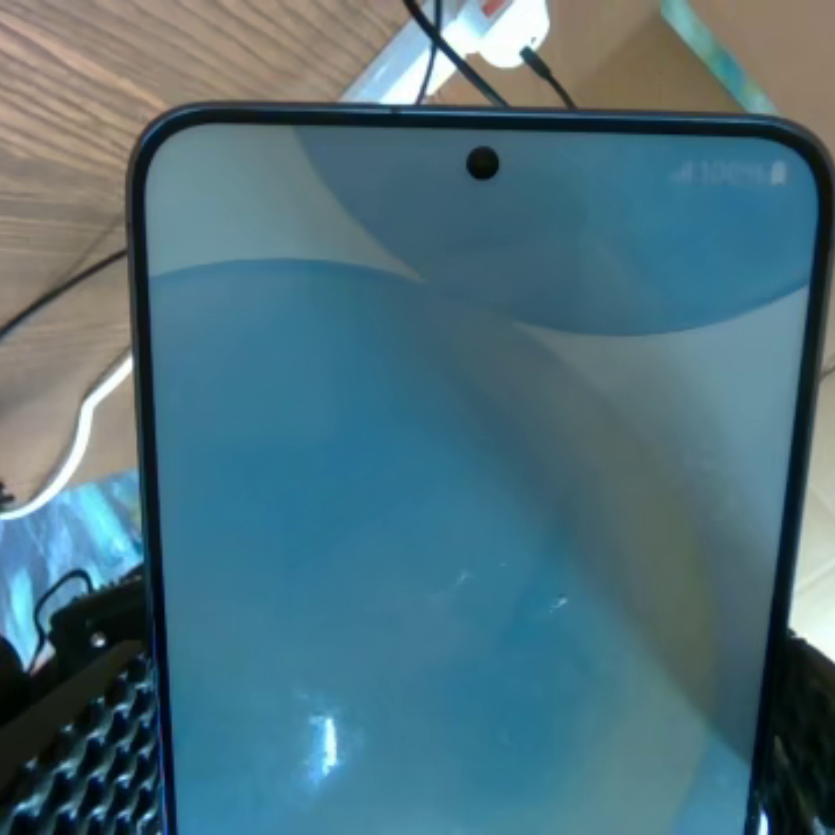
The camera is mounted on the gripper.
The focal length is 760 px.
Q: how far r the fingers from the phone seen at column 481, row 302
I need it in meters. Round it.
A: The phone seen at column 481, row 302 is 0.05 meters away.
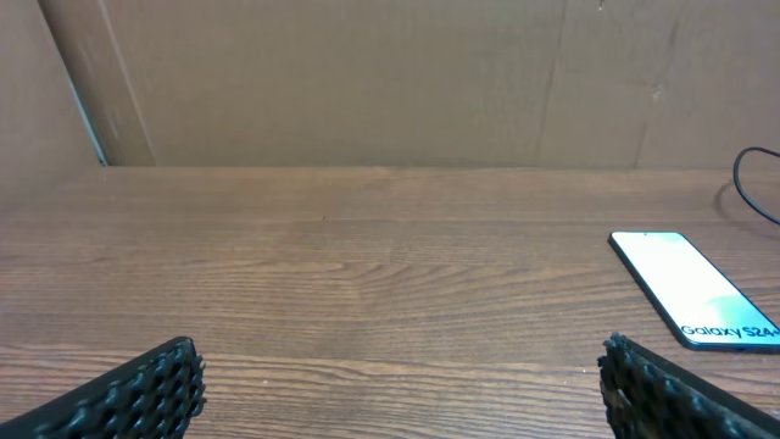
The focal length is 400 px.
Q: how far r the fingers from the phone seen at column 716, row 322
I need it in meters. Round it.
A: The phone seen at column 716, row 322 is 0.33 meters away.
